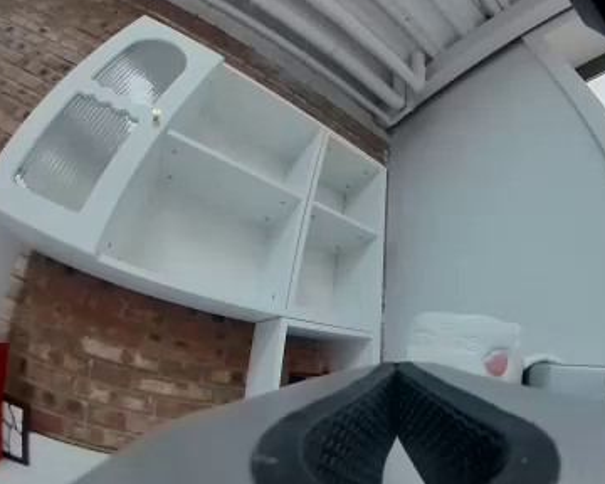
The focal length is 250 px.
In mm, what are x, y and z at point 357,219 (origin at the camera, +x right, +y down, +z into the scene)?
(213, -92, 996)

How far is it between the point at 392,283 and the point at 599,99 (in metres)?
1.249

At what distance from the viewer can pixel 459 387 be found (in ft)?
0.237

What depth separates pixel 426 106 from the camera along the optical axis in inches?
56.96

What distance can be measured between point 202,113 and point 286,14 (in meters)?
0.685

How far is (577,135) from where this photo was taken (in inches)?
21.08

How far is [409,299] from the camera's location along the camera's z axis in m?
1.062

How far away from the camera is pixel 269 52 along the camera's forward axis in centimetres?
128.9

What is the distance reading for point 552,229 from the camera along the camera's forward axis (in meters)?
0.577

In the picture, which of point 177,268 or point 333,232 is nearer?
point 177,268

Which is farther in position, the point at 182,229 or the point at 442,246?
the point at 442,246

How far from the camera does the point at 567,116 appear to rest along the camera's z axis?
1.901 ft

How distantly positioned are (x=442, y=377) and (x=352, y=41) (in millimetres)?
1779

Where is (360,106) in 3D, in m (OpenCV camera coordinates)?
(0.343, -0.914, 1.557)

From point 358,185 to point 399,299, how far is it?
569mm

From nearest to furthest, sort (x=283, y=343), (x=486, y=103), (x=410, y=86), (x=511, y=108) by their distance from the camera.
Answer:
(x=283, y=343) < (x=511, y=108) < (x=486, y=103) < (x=410, y=86)

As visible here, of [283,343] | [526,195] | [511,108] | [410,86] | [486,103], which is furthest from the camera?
[410,86]

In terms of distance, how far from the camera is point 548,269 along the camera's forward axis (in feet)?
1.828

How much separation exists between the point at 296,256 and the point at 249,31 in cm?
131.3

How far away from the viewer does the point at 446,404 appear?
6.5 centimetres

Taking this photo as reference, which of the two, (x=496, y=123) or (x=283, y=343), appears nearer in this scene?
(x=283, y=343)

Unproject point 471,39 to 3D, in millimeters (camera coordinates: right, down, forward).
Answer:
(930, -1287, 1066)

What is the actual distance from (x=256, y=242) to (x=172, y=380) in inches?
19.26
